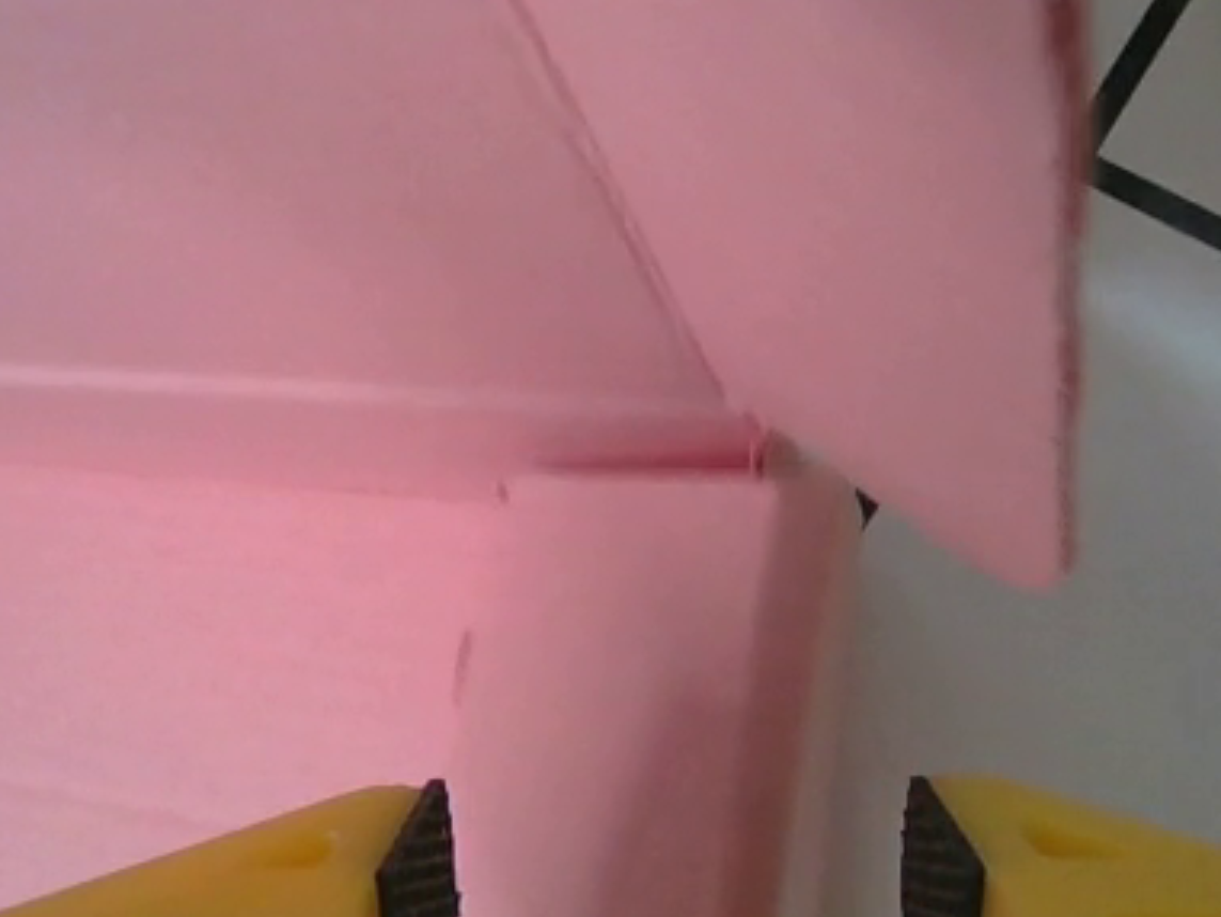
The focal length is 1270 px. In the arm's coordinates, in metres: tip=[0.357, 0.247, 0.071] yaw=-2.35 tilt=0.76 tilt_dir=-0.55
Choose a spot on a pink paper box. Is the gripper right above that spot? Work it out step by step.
Pink paper box: pixel (306, 386)
Going straight down, the gripper lands at: (700, 840)
Gap right in the picture ≈ -0.039 m
Gap up in the picture ≈ 0.043 m
Picture right, in the arm's axes = (cos(yaw), sin(yaw)) = (cos(-2.35), sin(-2.35)) = (-0.703, -0.711)
Picture up, in the arm's axes = (-sin(yaw), cos(yaw)) = (0.711, -0.703)
Move = gap right × picture right + gap up × picture up = -0.039 × (-0.703, -0.711) + 0.043 × (0.711, -0.703) = (0.058, -0.002) m
New position = tip + move = (0.357, 0.247) + (0.058, -0.002) = (0.415, 0.245) m
Distance to move = √(0.058² + (-0.002)²) = 0.058 m
Lined up (within 0.02 m)? 0.058 ≥ 0.02, so no
